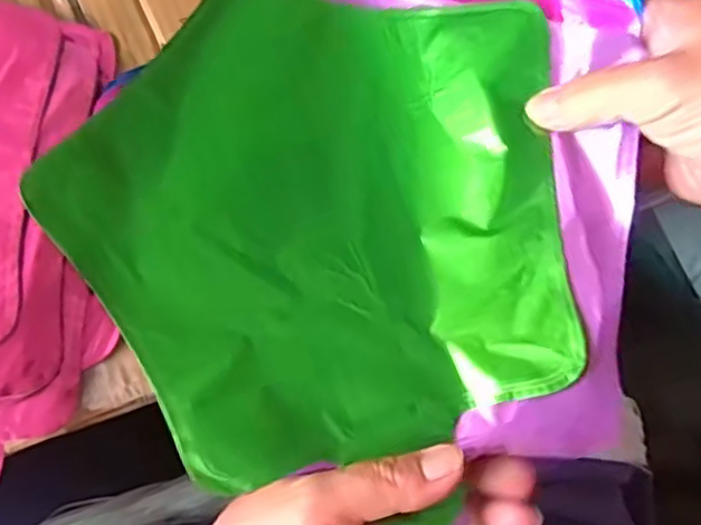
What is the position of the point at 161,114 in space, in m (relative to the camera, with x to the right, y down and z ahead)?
(-0.090, -0.070, 0.315)

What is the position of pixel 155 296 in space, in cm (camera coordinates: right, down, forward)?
(-8.5, 1.5, 29.3)

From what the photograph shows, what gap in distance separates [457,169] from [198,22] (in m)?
0.150

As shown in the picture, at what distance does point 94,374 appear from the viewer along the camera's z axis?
11.20 inches

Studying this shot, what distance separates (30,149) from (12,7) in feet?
0.265

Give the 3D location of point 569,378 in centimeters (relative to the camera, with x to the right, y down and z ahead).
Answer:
(8.1, 4.2, 27.6)

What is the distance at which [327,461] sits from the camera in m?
0.280

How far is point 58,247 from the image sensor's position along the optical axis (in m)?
0.289

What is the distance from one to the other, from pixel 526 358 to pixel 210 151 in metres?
0.162

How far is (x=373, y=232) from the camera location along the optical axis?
31.2cm

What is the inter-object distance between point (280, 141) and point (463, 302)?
4.39 inches

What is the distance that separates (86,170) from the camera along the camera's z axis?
29.7cm

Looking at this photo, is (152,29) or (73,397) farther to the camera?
(152,29)

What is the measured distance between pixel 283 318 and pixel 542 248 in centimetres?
11.0

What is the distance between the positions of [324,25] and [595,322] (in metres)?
0.184

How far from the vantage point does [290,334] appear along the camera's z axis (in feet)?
0.973

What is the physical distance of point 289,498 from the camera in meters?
0.256

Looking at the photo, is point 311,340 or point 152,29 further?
point 152,29

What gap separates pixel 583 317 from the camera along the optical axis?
280 mm

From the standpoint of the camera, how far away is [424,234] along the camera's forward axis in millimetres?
308

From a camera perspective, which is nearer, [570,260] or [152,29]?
[570,260]
